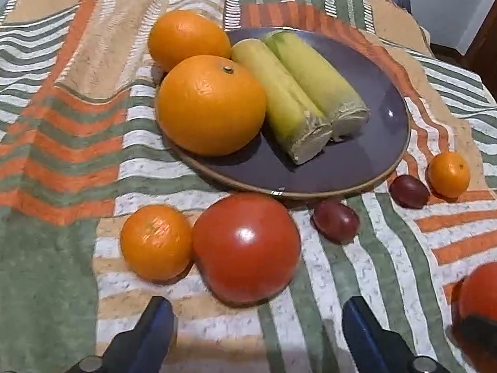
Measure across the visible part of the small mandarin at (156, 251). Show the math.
Physical size ≈ 3.7 cm
Endpoints: (156, 204), (156, 283)
Apparent size = 283 - 204 = 79 px
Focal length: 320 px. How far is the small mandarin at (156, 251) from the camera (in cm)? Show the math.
Depth = focal length * physical size / apparent size = 320 * 3.7 / 79 = 15.0 cm
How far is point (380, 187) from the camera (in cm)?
19.8
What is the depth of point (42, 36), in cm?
25.3
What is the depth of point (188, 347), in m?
0.132
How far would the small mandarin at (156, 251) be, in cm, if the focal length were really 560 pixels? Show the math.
Depth = focal length * physical size / apparent size = 560 * 3.7 / 79 = 26.2 cm
